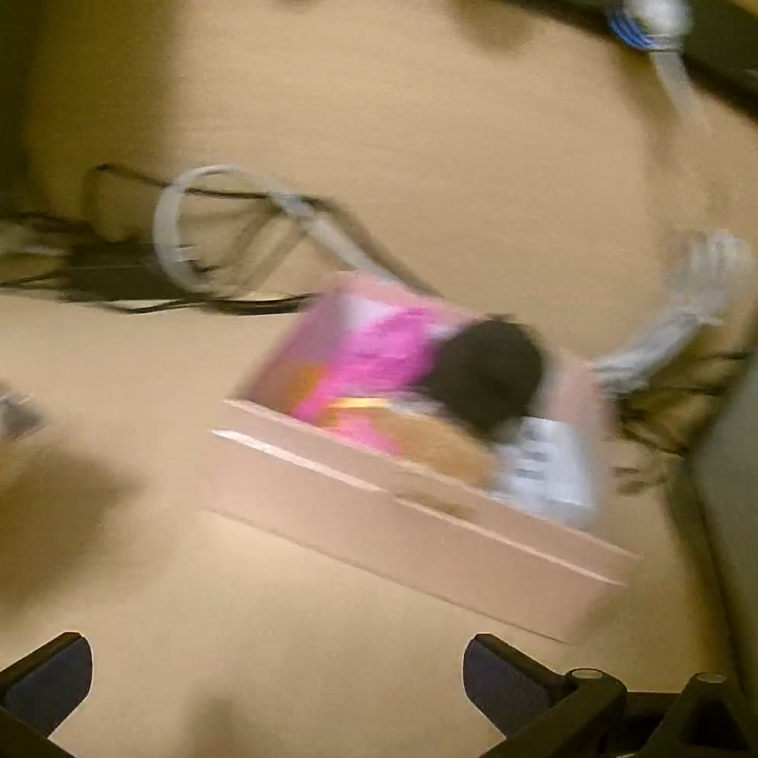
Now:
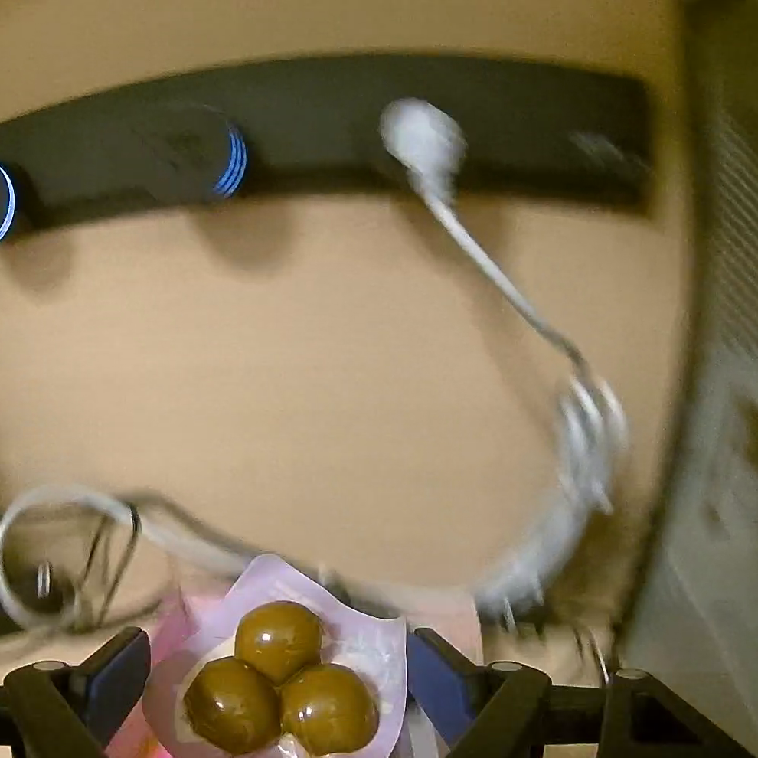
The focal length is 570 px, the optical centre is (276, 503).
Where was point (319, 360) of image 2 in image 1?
[517, 134]
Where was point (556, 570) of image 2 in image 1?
[649, 374]
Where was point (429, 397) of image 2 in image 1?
[592, 196]
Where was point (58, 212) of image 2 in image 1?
out of view
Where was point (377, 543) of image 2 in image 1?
[510, 300]
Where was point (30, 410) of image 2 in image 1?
[233, 97]
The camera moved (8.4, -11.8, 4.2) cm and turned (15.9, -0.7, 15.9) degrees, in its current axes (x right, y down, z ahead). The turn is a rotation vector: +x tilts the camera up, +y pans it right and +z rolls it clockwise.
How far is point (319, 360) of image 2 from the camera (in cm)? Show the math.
Same point in image 1: (517, 134)
Lens distortion: too large to triangulate
Depth by eye: about 34.1 cm
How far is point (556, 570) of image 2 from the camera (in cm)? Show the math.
Same point in image 1: (649, 374)
Lens distortion: too large to triangulate
Depth by eye: about 34.6 cm
